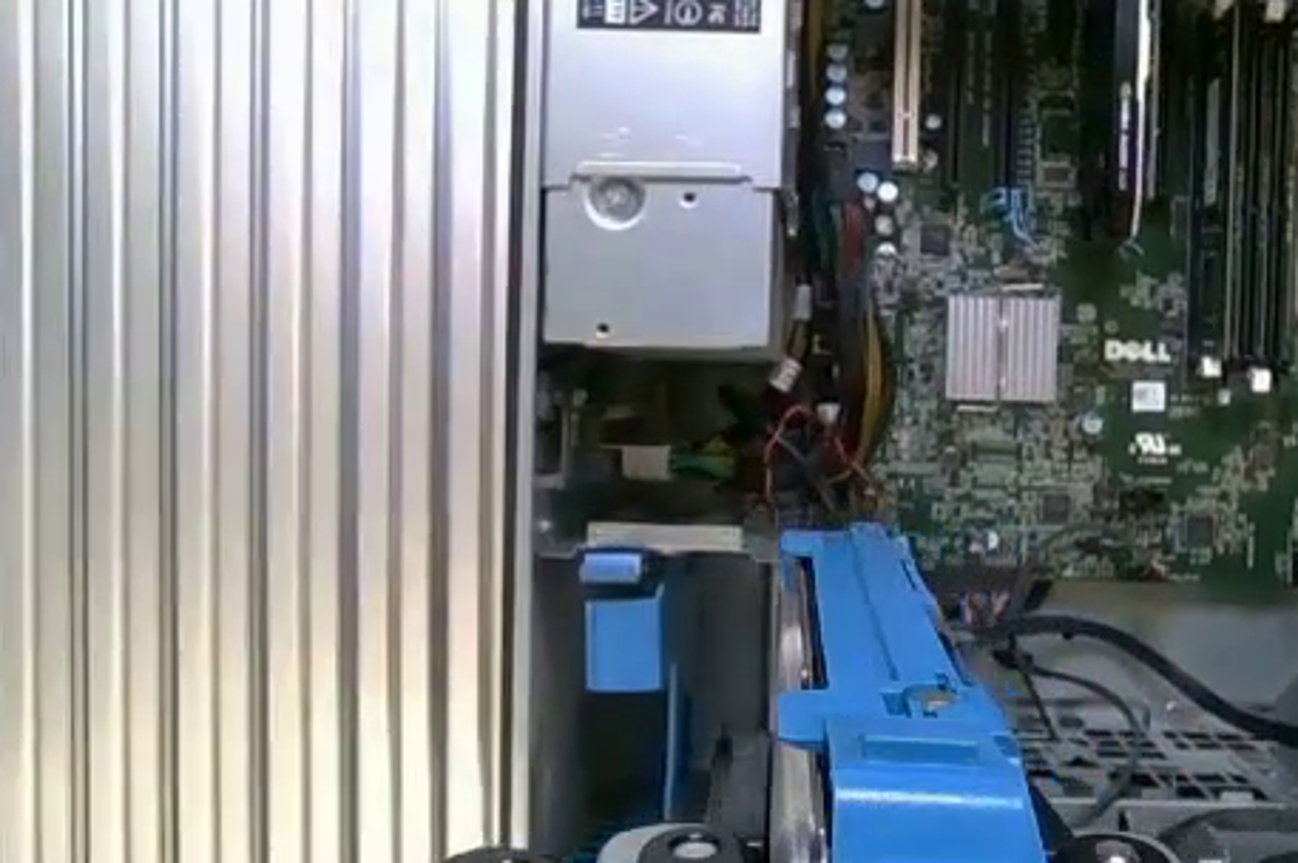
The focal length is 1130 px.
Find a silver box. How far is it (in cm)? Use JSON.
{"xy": [671, 58], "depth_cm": 30.8}
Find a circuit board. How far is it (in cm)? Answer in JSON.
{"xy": [1205, 254], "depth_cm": 44.6}
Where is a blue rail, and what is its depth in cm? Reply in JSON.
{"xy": [907, 796], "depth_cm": 9.8}
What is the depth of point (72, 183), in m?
0.489
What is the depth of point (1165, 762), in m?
0.411
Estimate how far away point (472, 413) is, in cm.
48.6
